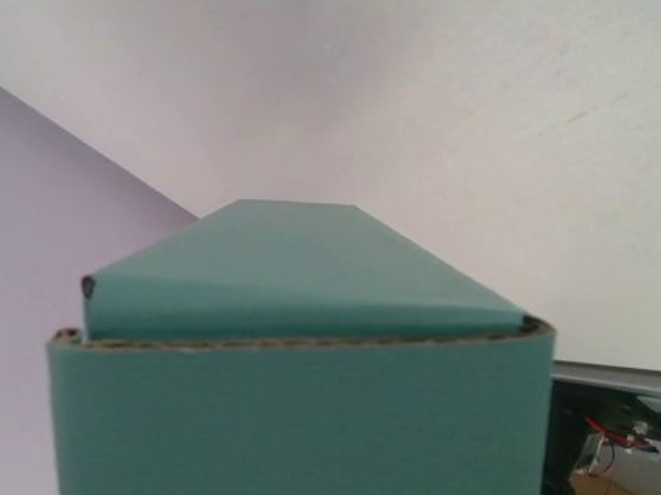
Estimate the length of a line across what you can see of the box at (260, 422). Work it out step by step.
Real size ≈ 4.3 cm
Edges: (54, 422), (545, 422)
Size in pixels = 545 - 54 = 491 px
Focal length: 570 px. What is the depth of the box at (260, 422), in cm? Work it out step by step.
Distance from the camera = focal length · real size / size in pixels = 570 · 4.3 / 491 = 5.0 cm
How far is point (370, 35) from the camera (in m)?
0.225
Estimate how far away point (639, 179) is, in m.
0.215
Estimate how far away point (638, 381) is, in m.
0.390
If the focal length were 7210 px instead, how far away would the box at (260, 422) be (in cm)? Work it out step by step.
Distance from the camera = focal length · real size / size in pixels = 7210 · 4.3 / 491 = 63.1 cm
